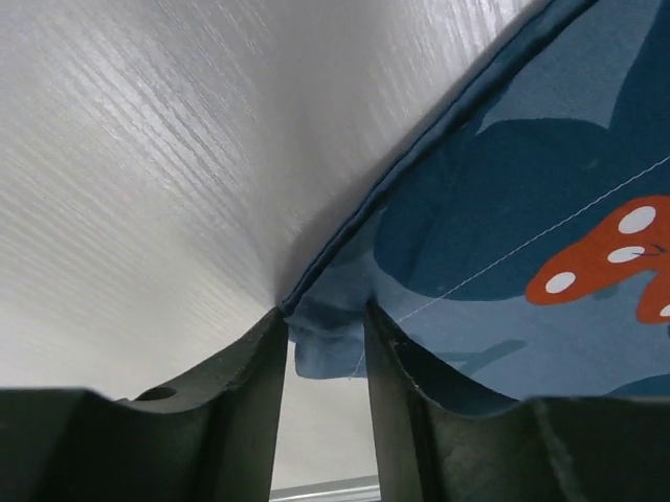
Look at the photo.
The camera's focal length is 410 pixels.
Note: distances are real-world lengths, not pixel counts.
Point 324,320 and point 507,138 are 3.2 in apart.
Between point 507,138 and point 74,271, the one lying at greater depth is point 74,271.
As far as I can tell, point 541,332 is 6.1 in from the camera.
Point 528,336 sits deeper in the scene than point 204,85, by 3.0 in.
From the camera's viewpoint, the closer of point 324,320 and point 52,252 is point 52,252.
